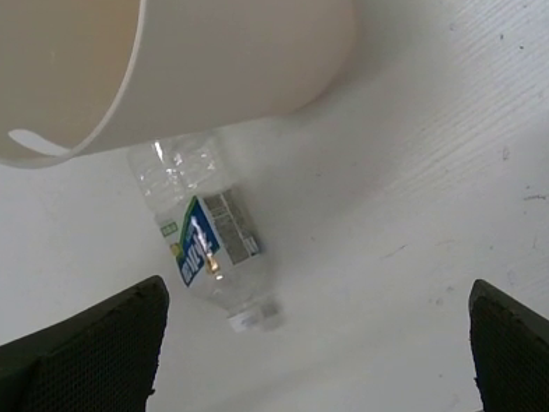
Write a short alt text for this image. A clear plastic bottle lies on a scuffed white surface beside a large pale container, seen between two dark gripper fingers.
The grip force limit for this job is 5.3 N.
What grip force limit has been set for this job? 5.3 N
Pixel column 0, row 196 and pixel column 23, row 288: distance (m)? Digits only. 0.124
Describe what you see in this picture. A gripper's dark fingertips frame a view of a white, marked surface where a clear bottle with a blue, green and white label lies partly behind a pale, open-mouthed container.
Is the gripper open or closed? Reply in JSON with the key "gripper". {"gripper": "open"}
